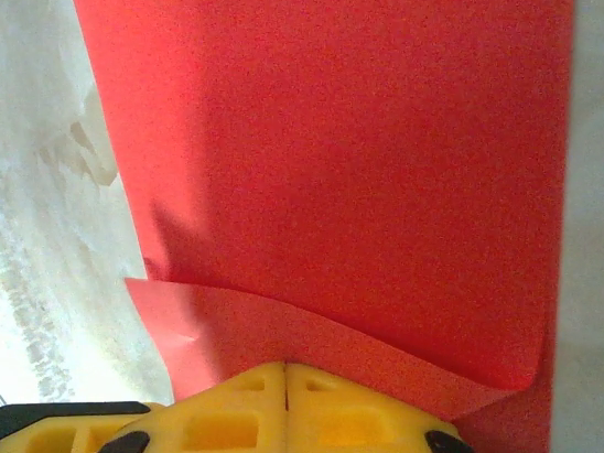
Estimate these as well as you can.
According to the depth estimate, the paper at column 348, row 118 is 2.5 inches from the camera.
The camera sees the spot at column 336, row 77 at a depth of 2.5 inches.
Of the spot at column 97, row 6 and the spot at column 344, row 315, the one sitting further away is the spot at column 97, row 6.
